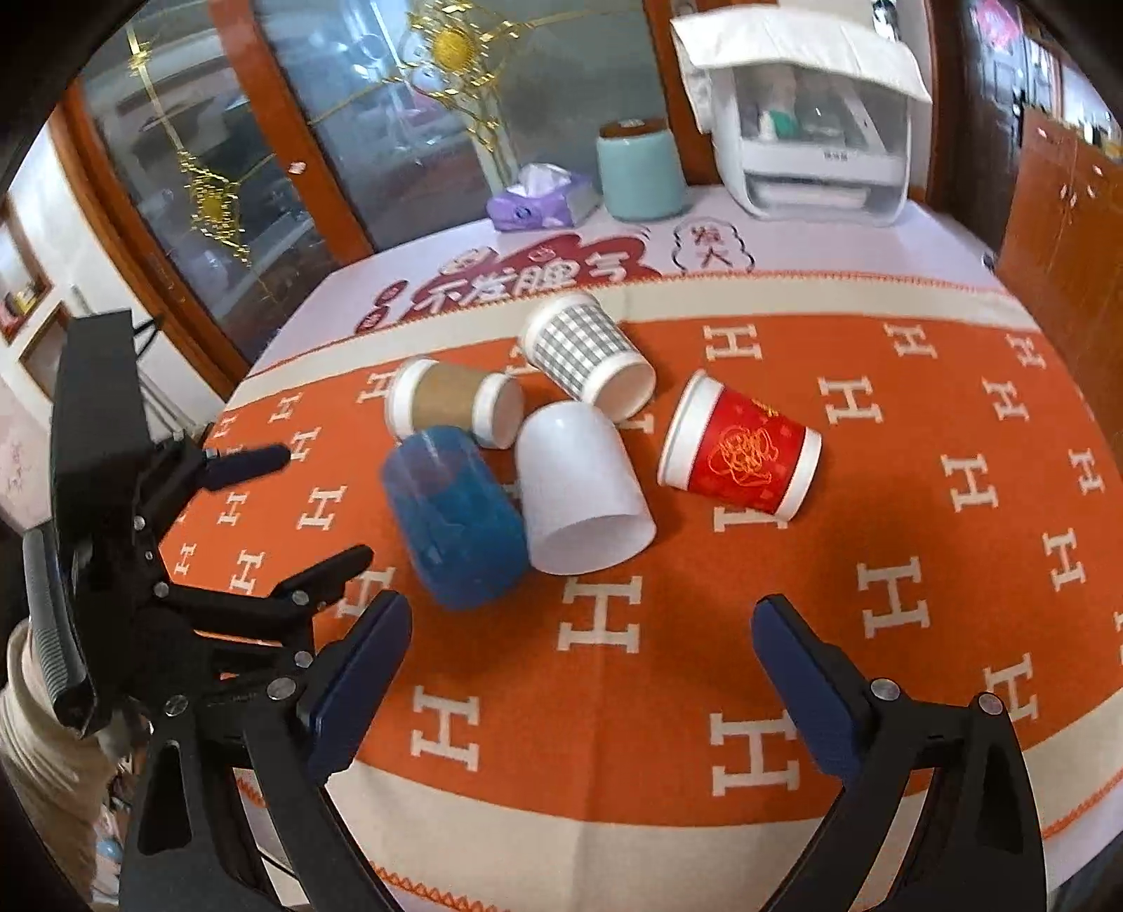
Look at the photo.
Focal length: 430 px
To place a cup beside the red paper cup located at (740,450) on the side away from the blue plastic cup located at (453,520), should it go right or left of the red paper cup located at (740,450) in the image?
right

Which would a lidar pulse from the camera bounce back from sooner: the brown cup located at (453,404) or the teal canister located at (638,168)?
the brown cup

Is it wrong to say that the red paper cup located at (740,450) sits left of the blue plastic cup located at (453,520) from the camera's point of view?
yes

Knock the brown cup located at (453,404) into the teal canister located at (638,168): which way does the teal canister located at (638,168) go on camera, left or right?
right

